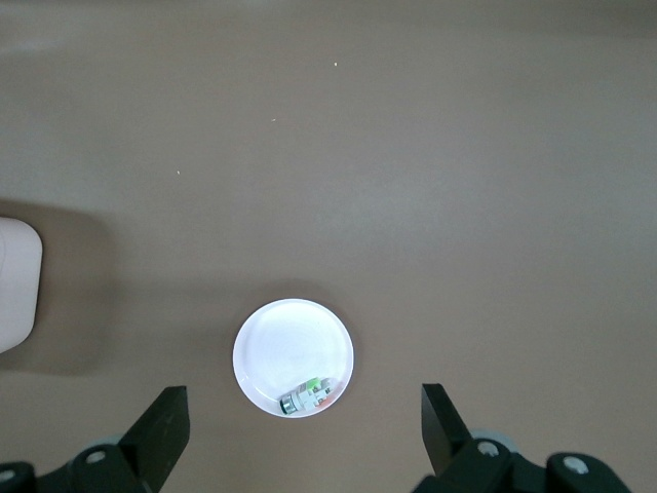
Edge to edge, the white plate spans 7 in.
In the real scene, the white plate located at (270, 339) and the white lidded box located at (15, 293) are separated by 14 in, point to point.
